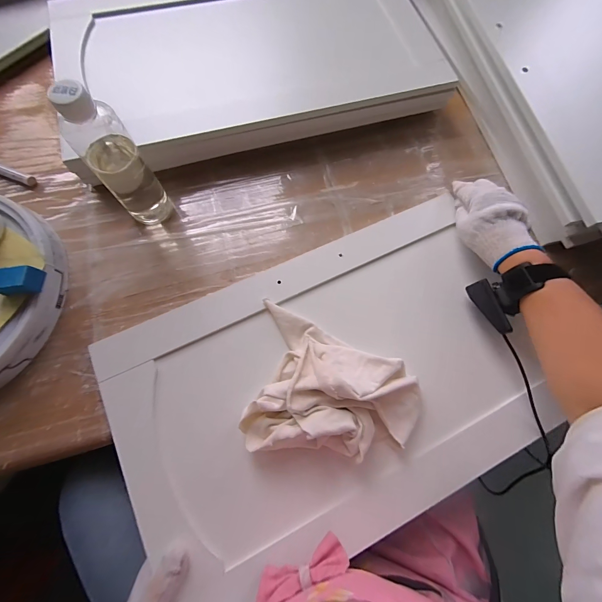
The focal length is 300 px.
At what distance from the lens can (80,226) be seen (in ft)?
1.38

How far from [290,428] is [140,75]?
2.065 ft

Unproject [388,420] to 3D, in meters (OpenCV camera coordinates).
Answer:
(0.099, 0.136, 0.352)

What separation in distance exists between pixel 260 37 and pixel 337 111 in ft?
0.92

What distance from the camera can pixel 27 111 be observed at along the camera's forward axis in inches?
19.35

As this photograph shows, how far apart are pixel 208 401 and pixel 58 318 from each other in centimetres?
22.7

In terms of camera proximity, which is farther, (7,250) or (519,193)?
(519,193)

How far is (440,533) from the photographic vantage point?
1.312ft

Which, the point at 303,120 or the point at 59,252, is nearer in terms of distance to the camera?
the point at 59,252

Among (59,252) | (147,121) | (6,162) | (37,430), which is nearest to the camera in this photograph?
(37,430)

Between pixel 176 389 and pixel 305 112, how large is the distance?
1.502 feet

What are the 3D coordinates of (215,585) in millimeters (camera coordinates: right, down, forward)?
(-88, 292, 320)

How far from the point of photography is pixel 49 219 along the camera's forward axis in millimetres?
428

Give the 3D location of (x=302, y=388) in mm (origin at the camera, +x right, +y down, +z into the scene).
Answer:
(1, 93, 326)

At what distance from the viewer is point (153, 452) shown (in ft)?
1.14

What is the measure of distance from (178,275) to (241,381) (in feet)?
0.56

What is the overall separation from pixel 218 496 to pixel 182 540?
5.1 cm

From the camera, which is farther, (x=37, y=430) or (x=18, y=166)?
(x=18, y=166)

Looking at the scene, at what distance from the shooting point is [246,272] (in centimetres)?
42.4

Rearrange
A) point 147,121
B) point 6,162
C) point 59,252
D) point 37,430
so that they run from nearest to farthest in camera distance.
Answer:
1. point 37,430
2. point 59,252
3. point 6,162
4. point 147,121

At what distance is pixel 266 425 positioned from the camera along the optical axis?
34.4 cm

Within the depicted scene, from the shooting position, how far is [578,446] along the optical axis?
0.25 meters

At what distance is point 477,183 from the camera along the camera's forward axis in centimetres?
40.7
